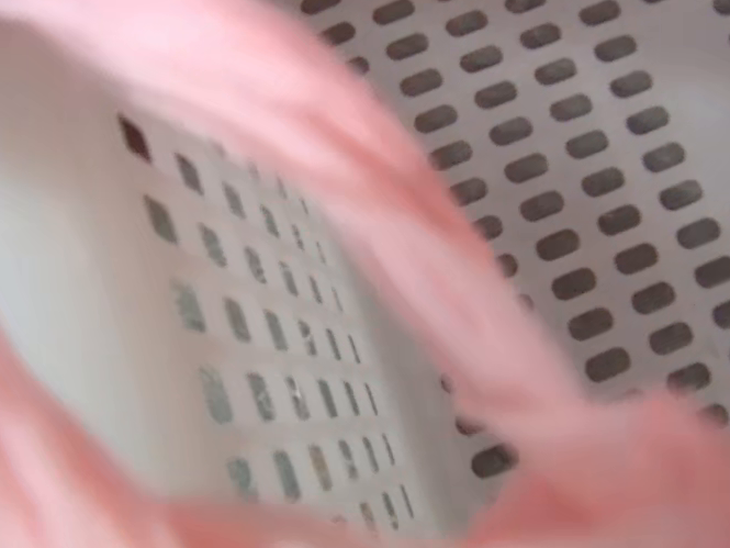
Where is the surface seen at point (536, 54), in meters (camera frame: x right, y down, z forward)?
(0.041, -0.048, 0.181)

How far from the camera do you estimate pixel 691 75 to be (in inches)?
6.99

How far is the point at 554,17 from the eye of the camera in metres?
0.183

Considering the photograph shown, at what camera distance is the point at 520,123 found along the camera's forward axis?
178 millimetres

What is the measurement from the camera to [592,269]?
17.0cm

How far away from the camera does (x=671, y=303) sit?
0.166m

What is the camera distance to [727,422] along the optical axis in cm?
16.0

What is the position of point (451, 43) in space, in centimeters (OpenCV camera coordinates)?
(2.1, -5.1, 18.2)

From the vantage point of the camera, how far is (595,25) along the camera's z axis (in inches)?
7.17

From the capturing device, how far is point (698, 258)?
168mm

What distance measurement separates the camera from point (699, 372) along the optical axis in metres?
0.162
